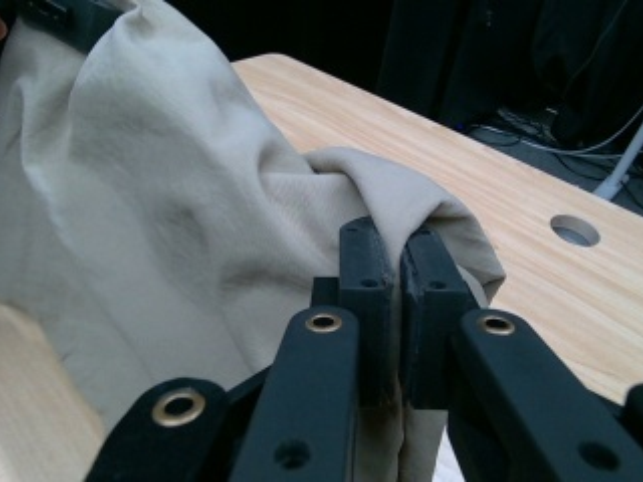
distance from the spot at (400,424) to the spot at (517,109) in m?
2.271
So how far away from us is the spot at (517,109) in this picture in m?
2.046
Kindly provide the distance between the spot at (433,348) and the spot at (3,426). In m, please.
0.284
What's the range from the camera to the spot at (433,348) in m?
0.076
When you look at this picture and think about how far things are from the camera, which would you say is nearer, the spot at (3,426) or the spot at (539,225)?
spot at (3,426)
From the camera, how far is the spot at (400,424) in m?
0.088
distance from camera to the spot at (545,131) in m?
1.958
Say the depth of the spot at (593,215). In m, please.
0.449
